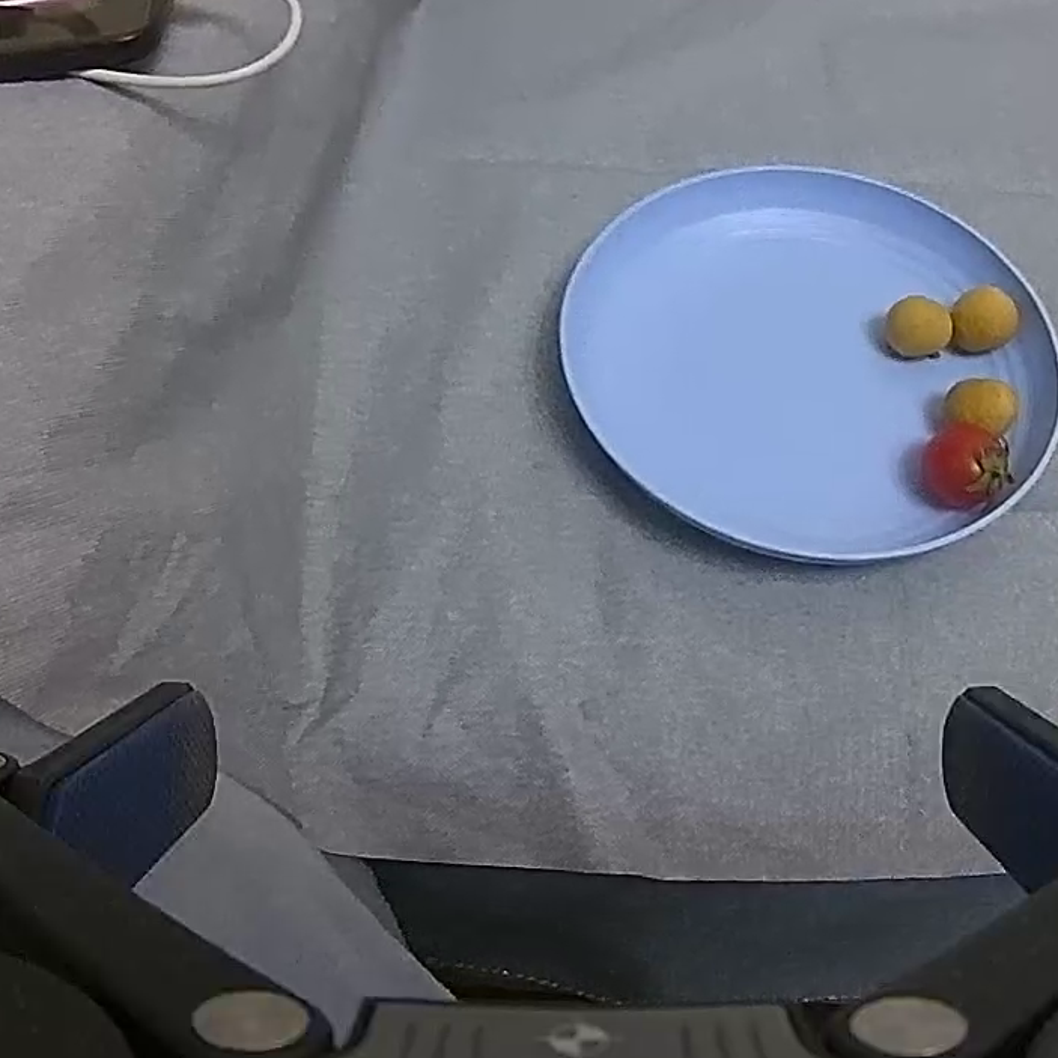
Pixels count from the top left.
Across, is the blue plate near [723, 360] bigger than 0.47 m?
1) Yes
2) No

2

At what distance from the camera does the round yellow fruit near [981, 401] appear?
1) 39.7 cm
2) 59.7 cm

1

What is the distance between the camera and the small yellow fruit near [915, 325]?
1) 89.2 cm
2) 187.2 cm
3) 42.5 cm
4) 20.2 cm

3

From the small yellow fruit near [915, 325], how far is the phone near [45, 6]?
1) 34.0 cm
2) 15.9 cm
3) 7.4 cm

1

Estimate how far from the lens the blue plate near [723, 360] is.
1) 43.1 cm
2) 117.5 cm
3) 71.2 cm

1

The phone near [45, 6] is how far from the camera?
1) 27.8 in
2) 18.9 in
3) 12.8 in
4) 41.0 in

3

